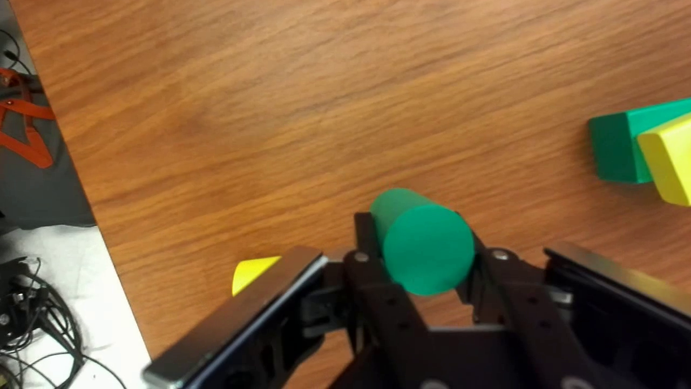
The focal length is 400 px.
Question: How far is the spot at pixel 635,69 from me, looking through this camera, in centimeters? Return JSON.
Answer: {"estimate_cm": 18.0}

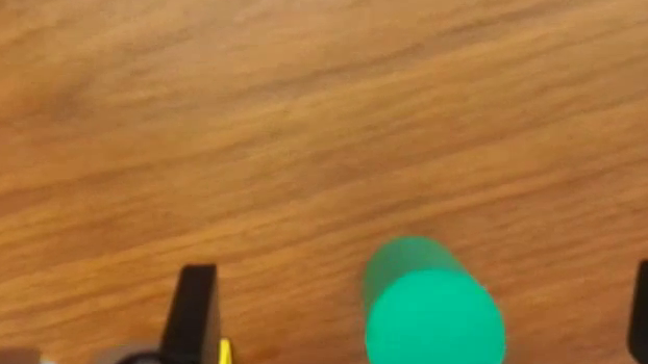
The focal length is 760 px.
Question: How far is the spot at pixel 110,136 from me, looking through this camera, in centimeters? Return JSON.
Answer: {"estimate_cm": 23.1}

